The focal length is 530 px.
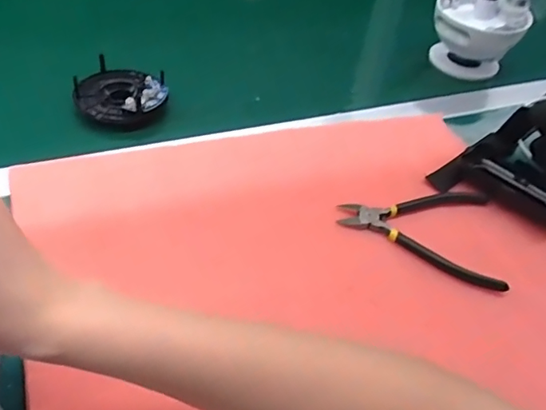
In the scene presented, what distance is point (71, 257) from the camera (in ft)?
1.663

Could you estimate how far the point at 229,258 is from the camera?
1.739ft

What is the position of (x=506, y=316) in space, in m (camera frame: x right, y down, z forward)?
(0.202, 0.098, 0.471)

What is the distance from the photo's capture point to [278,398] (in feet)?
0.896

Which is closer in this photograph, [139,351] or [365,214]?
[139,351]

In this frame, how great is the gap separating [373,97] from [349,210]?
789mm

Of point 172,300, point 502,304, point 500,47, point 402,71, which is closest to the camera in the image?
point 502,304

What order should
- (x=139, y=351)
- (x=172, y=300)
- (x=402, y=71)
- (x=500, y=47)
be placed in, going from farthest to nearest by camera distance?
(x=402, y=71), (x=500, y=47), (x=172, y=300), (x=139, y=351)

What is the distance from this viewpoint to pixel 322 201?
0.523 metres

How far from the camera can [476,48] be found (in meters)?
0.738

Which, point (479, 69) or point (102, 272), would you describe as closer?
point (102, 272)

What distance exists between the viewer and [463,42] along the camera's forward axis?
728 millimetres

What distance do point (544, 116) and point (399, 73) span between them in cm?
62.5

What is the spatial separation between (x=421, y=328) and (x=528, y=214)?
0.528 ft

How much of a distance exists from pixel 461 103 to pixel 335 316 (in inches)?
18.66

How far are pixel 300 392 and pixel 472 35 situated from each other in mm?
594

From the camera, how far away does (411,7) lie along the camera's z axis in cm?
108.5

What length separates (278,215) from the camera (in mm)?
519

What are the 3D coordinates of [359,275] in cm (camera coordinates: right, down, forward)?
(8.2, 6.8, 51.2)

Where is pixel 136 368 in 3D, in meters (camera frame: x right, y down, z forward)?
(-0.071, 0.085, 0.267)

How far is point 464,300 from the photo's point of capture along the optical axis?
47.8 cm

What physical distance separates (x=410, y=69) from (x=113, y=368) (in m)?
1.000
